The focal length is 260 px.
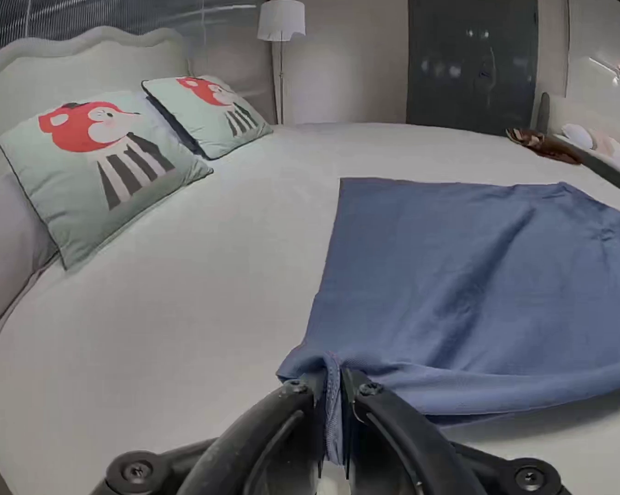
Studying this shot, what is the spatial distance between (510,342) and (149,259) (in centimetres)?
41.7

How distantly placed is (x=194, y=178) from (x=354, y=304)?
1.712ft

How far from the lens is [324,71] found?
89.53 inches

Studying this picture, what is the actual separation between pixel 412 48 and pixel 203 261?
281.2cm

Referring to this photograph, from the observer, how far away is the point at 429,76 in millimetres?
2090

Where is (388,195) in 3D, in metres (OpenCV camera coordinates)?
(0.116, -0.079, 0.375)

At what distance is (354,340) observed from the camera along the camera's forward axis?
182 millimetres

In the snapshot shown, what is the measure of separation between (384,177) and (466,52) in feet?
8.757

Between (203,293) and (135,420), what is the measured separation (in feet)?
0.466

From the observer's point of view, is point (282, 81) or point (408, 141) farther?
point (282, 81)

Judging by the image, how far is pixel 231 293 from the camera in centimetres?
25.2

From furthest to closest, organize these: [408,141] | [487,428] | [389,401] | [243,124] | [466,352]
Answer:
[243,124]
[408,141]
[466,352]
[487,428]
[389,401]

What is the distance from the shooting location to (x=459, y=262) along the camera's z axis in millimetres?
228

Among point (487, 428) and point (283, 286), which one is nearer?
point (487, 428)

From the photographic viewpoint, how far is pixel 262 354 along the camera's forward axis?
190mm

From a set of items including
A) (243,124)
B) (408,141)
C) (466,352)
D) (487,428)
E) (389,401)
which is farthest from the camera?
(243,124)

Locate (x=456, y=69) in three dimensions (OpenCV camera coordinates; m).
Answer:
(1.407, -1.833, 1.964)

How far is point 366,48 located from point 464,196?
256.7cm

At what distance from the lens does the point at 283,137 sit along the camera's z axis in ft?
2.990

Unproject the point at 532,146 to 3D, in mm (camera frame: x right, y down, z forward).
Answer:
(877, -431, 744)

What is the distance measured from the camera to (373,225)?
0.314 meters

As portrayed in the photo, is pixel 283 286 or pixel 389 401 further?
pixel 283 286

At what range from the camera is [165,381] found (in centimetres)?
17.3
